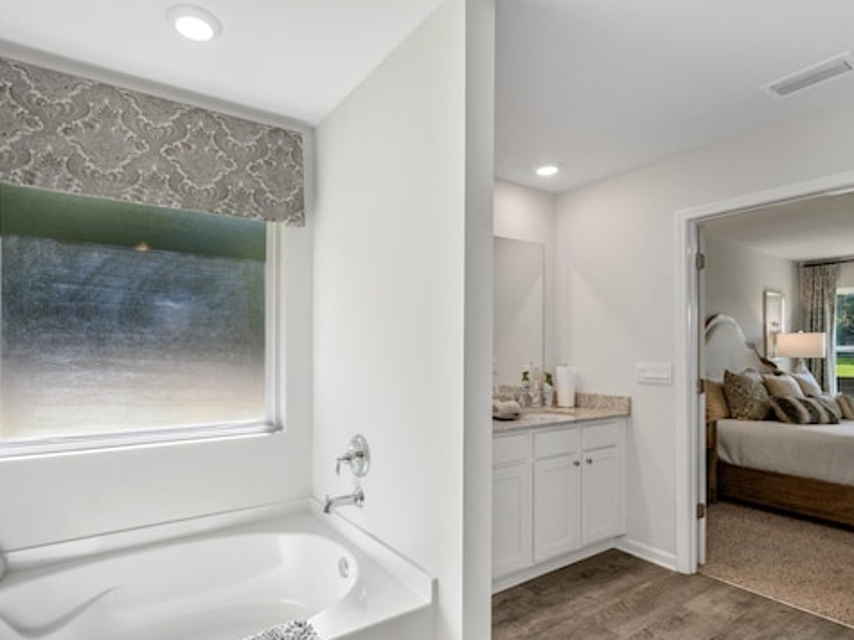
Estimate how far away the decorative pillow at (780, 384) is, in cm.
457.8
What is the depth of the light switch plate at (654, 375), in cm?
298.4
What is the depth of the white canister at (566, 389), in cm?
333.4
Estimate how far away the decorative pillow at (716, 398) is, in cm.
438.3
